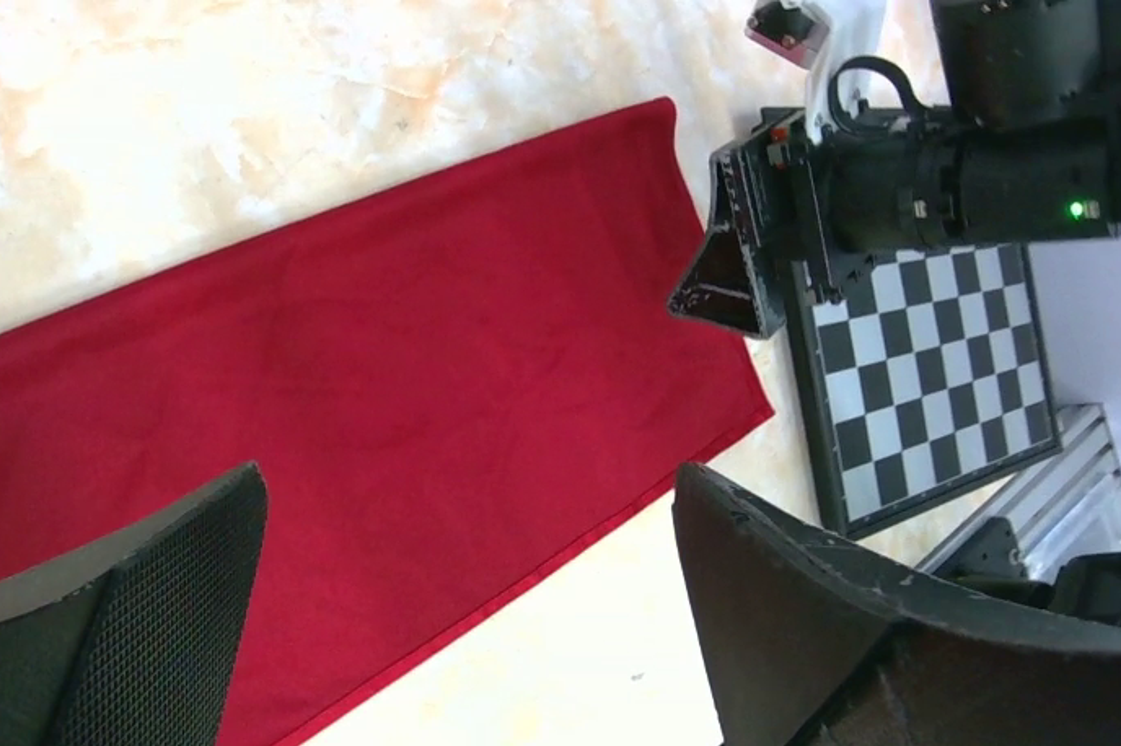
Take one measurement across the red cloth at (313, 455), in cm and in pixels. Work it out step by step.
Physical size ≈ 23.4 cm
Edge pixels: (233, 248), (399, 675)
Size in the image = √((399 − 233)² + (675 − 248)²) = 458 px
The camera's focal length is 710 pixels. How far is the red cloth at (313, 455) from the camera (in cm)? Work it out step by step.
Depth = focal length × physical size / size in the image = 710 × 23.4 / 458 = 36.3 cm
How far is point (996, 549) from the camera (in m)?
0.61
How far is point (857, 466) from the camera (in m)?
0.51
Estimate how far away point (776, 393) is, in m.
0.51
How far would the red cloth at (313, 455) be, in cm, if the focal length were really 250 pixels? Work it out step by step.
Depth = focal length × physical size / size in the image = 250 × 23.4 / 458 = 12.8 cm
